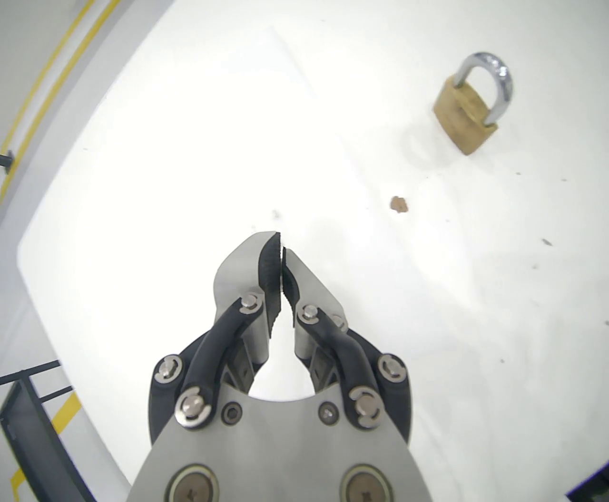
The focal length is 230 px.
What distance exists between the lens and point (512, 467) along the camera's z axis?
0.147m

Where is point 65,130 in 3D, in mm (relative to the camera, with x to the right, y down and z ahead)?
(-1297, -716, 1220)

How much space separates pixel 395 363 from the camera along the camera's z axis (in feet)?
0.227

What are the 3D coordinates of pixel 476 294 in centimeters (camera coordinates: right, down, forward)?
(13.6, 3.0, 15.8)

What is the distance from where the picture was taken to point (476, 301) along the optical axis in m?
0.158

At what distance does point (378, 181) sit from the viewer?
0.586 feet

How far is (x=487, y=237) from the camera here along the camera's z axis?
15.7cm

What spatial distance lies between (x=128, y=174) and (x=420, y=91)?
0.987 feet

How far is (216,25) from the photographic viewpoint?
22.4cm

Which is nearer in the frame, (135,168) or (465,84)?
(465,84)

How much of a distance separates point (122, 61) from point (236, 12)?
1.417 m

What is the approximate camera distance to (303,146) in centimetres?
19.6

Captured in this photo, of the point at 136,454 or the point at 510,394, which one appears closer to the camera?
the point at 510,394

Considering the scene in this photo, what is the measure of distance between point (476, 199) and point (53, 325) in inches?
19.63

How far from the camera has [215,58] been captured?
0.223 meters

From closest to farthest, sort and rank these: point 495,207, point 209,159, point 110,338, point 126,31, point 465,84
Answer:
point 465,84
point 495,207
point 209,159
point 110,338
point 126,31

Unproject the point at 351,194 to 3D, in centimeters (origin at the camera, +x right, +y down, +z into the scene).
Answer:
(5.1, -4.8, 18.4)

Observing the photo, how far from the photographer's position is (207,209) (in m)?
0.222

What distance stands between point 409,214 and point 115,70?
5.464 ft

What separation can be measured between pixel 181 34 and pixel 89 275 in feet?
0.986

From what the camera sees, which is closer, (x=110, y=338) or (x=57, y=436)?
(x=110, y=338)

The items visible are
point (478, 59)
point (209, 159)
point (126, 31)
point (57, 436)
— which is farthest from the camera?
point (126, 31)

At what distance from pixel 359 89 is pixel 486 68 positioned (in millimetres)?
98
